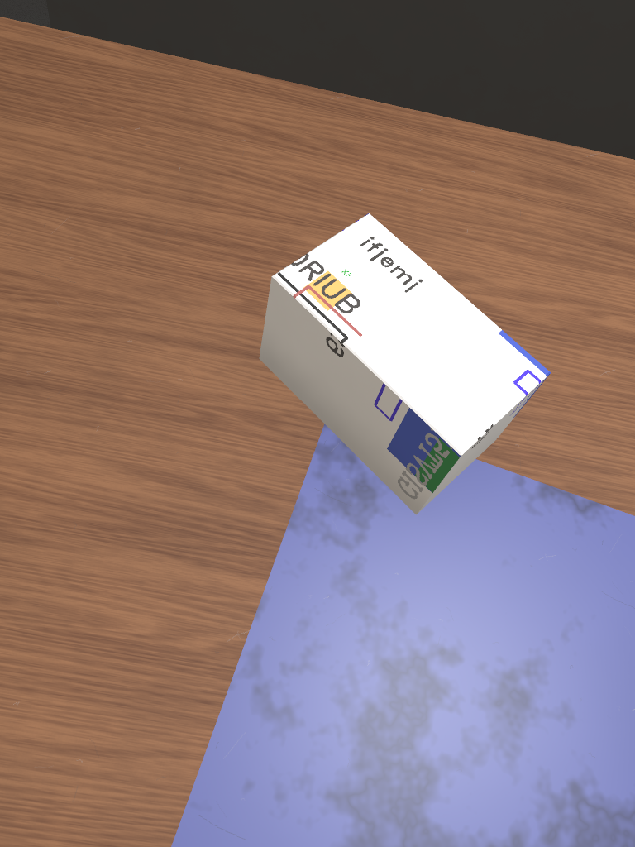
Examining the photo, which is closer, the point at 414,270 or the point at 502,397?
the point at 502,397

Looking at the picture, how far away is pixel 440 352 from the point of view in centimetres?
34.2

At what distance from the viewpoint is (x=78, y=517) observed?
0.36 m

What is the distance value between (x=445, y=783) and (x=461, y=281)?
285mm

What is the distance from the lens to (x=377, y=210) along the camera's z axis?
480 mm

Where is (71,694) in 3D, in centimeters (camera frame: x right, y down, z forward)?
(-10.6, 11.7, 32.0)

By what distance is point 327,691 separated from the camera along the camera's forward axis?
33.6 centimetres

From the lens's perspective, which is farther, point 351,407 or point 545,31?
point 545,31

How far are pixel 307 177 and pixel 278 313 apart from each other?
160mm

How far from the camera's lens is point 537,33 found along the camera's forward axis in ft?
2.17

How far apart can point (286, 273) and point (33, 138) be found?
226 mm

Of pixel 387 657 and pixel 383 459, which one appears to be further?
pixel 383 459

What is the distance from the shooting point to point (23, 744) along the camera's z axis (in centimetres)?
30.8

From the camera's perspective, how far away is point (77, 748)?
0.31m

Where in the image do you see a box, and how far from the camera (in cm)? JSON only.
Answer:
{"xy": [393, 359], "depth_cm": 33.7}

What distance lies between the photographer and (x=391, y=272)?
360mm

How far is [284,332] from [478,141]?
25.5cm

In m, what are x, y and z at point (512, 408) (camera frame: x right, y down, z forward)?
(0.088, -0.007, 0.335)
